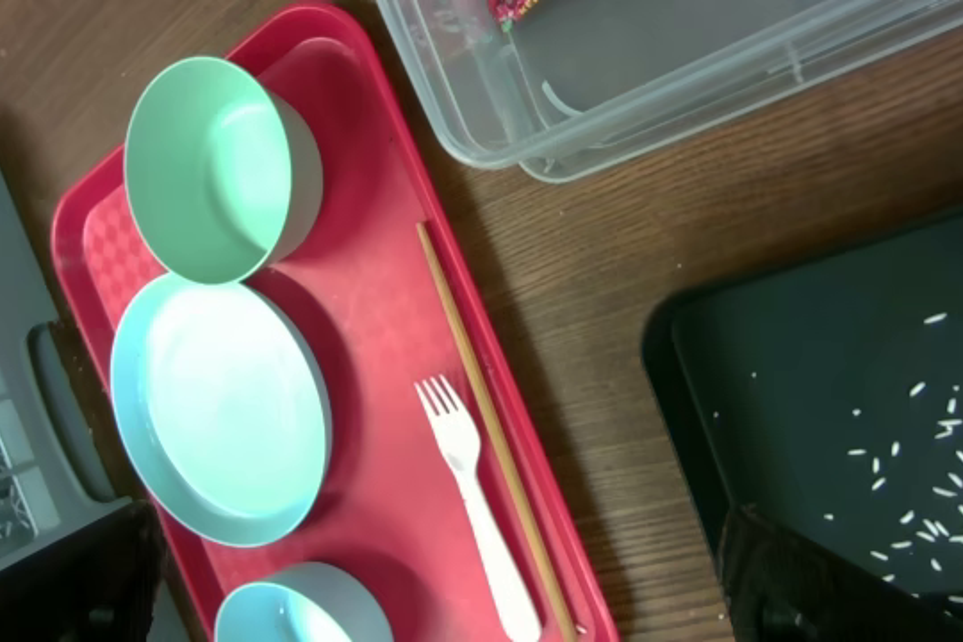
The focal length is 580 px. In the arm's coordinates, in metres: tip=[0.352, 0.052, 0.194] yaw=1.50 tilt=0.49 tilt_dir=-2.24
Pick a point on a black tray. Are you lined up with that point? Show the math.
Black tray: pixel (799, 345)
Spot straight below the gripper: (612, 331)
Gap right in the image ~ 0.078 m
Gap up in the image ~ 0.001 m
Image right, in the arm's axes = (cos(yaw), sin(yaw)) = (cos(1.50), sin(1.50)) = (0.071, 0.997)
Image up, in the arm's axes = (-sin(yaw), cos(yaw)) = (-0.997, 0.071)
Move = gap right * image right + gap up * image up = 0.078 * (0.071, 0.997) + 0.001 * (-0.997, 0.071) = (0.005, 0.078) m
Target = tip + move = (0.352, 0.052) + (0.005, 0.078) = (0.357, 0.130) m
Distance to move = sqrt(0.005**2 + 0.078**2) = 0.078 m
Lined up (within 0.02 m)? 0.078 >= 0.02, so no
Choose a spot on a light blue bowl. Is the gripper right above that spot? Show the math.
Light blue bowl: pixel (321, 605)
Spot straight below the gripper: (612, 331)
Gap right in the image ~ -0.149 m
Gap up in the image ~ -0.167 m
Image right, in the arm's axes = (cos(yaw), sin(yaw)) = (cos(1.50), sin(1.50)) = (0.071, 0.997)
Image up, in the arm's axes = (-sin(yaw), cos(yaw)) = (-0.997, 0.071)
Move = gap right * image right + gap up * image up = -0.149 * (0.071, 0.997) + (-0.167) * (-0.997, 0.071) = (0.156, -0.160) m
Target = tip + move = (0.352, 0.052) + (0.156, -0.160) = (0.508, -0.108) m
Distance to move = sqrt(0.156**2 + (-0.160)**2) = 0.223 m
Lined up (within 0.02 m)? 0.223 >= 0.02, so no
